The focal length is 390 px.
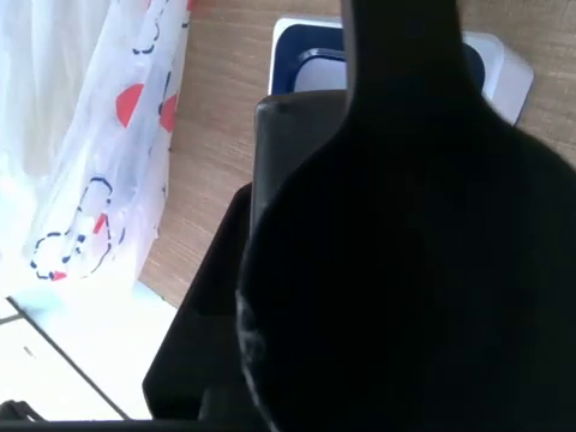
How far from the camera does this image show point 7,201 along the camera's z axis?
312mm

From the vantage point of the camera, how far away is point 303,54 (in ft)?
0.69

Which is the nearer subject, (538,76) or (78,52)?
(538,76)

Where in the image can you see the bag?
[63,156]

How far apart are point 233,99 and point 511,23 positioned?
161 millimetres

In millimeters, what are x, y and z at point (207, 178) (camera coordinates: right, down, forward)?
(-56, -27, 276)

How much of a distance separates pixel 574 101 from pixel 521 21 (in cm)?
4.1

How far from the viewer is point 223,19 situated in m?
0.26

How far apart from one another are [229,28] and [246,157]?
0.285ft

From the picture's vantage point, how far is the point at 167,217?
0.30m

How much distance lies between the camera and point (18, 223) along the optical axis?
315 millimetres

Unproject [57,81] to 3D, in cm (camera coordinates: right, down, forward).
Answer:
(-18.0, -10.5, 30.5)

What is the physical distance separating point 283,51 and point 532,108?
12.5 centimetres

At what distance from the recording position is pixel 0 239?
309 mm

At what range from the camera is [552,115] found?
0.16 metres

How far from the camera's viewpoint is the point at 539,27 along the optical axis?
0.16 metres

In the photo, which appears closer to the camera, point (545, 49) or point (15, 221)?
point (545, 49)
